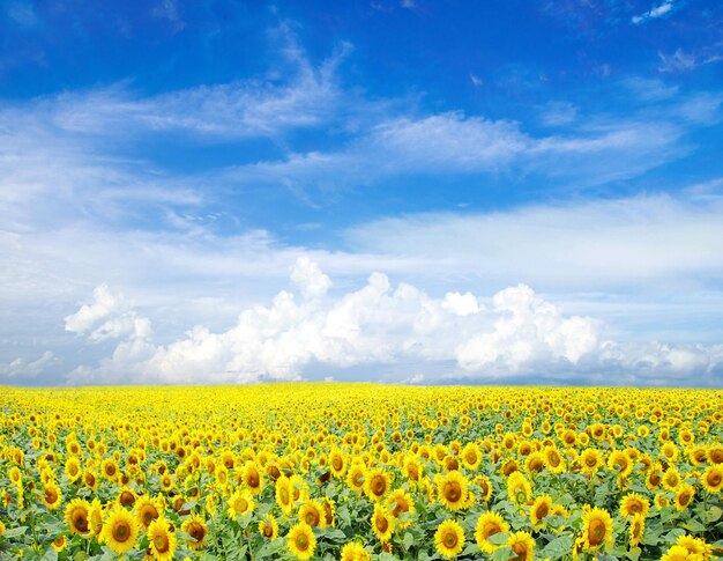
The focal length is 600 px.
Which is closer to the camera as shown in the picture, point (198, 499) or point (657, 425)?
point (198, 499)

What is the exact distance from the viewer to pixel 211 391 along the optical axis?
50656mm

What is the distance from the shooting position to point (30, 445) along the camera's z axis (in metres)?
16.7

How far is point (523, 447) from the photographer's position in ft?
32.9

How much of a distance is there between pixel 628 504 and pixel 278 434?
972cm

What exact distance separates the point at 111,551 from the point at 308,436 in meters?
8.32

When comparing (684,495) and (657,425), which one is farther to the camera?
(657,425)

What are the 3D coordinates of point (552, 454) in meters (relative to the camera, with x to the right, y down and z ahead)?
(2.72, 2.47, 8.57)

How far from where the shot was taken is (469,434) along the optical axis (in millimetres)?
18172

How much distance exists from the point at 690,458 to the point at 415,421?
11.8 m

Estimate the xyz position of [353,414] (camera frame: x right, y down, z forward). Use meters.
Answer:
(-0.28, 5.00, 22.47)

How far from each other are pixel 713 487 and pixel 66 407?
29.7m

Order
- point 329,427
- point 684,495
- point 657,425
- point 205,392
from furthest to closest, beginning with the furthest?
point 205,392 → point 329,427 → point 657,425 → point 684,495

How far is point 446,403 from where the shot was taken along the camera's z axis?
83.2ft

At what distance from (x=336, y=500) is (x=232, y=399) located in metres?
31.2

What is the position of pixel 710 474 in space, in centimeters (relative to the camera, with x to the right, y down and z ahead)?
(412, 229, 709)

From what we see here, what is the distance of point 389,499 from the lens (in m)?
6.34

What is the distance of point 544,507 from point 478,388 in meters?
32.2

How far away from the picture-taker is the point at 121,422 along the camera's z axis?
18.9 metres

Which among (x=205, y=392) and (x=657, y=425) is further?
(x=205, y=392)

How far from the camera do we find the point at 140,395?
44.8m

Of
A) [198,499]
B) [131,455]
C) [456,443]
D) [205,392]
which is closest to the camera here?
[198,499]

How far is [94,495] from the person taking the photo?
10633 mm
